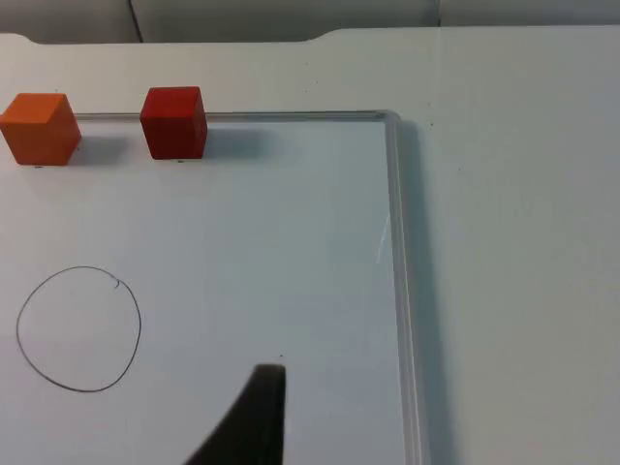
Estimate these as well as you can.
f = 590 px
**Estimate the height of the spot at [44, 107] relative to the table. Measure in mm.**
58 millimeters

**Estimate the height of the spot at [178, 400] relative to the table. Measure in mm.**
0 millimeters

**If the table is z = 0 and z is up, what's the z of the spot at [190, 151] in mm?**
17 millimeters

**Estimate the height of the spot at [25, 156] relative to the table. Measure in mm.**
20 millimeters

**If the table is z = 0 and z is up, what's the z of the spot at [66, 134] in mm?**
29 millimeters

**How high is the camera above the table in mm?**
372 millimeters

